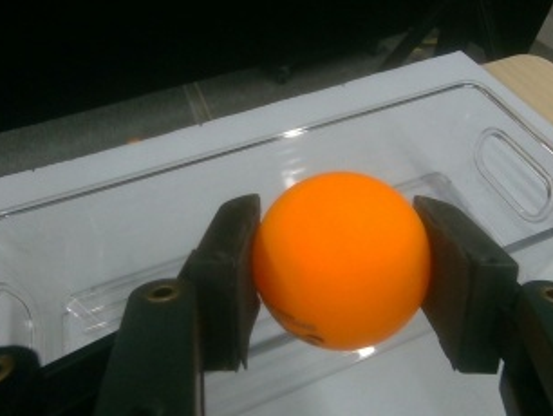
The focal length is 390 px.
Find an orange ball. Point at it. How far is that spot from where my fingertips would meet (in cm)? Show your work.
Where the fingertips would meet: at (330, 221), depth ≈ 11.2 cm
Orange ball: at (315, 275), depth ≈ 7.7 cm
Ahead = object depth - fingertip depth = 7.7 - 11.2 = -3.5 cm
Right of the fingertips ≈ -0.6 cm
Down from the fingertips ≈ 0.8 cm
Distance = √(ahead² + right² + down²) = √((-3.5)² + (-0.6)² + 0.8²) = 3.6 cm
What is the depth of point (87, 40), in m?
0.929
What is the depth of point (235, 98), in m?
1.347
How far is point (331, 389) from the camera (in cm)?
18.9
